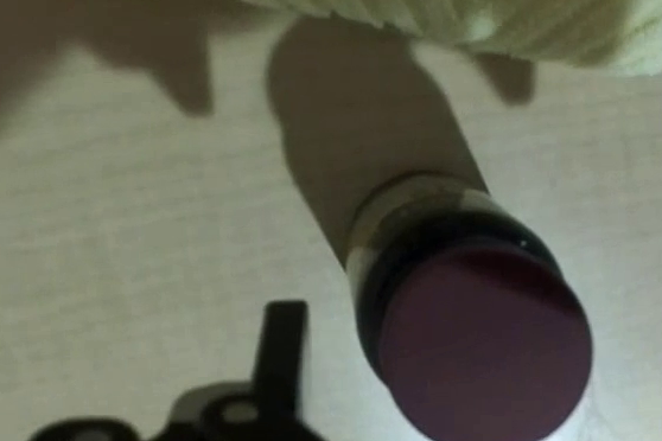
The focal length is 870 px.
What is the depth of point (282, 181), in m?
0.246
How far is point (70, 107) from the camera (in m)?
0.237
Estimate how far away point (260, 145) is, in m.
0.243
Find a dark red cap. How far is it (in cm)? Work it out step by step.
Location: (483, 344)
Endpoints: (430, 258), (539, 439)
Apparent span = √((539 − 430)² + (439 − 258)²) = 211 px
Real span ≈ 4.2 cm
Distance from the camera = focal length × real span / apparent span = 870 × 4.2 / 211 = 17.3 cm
